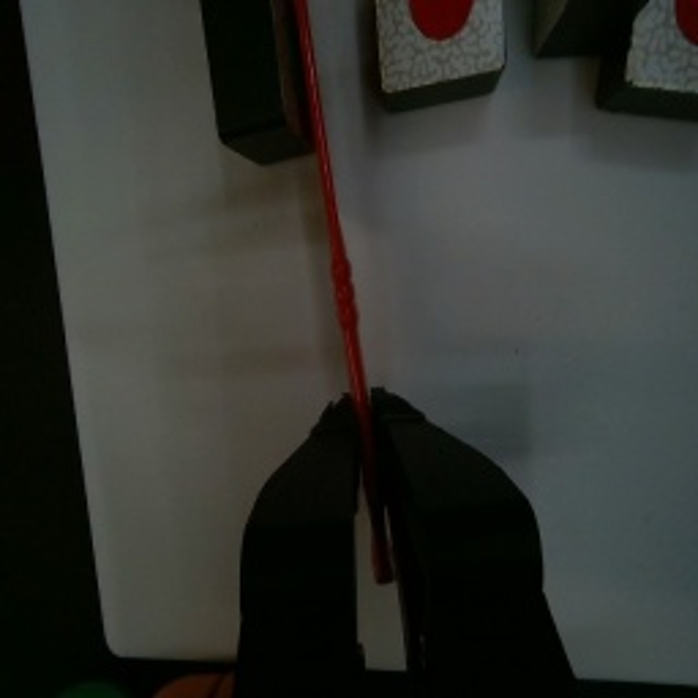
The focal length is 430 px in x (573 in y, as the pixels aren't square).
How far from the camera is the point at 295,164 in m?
0.137

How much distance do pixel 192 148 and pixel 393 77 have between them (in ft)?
0.233

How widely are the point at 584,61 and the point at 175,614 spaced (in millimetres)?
199

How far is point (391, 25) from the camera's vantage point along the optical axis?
11.0 cm

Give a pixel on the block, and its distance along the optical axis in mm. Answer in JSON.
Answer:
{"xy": [260, 83], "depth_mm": 101}

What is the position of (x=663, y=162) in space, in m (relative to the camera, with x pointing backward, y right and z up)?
(-0.122, 0.090, 0.041)

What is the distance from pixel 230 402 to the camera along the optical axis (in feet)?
0.494

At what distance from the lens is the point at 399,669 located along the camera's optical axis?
0.515ft

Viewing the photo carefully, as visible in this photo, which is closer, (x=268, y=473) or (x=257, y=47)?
(x=257, y=47)

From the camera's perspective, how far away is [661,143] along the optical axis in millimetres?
121

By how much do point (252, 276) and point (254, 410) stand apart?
0.035 m

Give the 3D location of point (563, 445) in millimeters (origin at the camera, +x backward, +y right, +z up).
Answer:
(-136, 68, -23)

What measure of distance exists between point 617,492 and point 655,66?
9.2cm

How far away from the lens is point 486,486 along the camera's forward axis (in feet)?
0.262

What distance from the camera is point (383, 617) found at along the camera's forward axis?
0.510 feet

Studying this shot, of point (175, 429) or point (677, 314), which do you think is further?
point (175, 429)

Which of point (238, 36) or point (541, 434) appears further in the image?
point (541, 434)

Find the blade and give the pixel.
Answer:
(334,219)

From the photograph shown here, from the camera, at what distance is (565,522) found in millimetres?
139
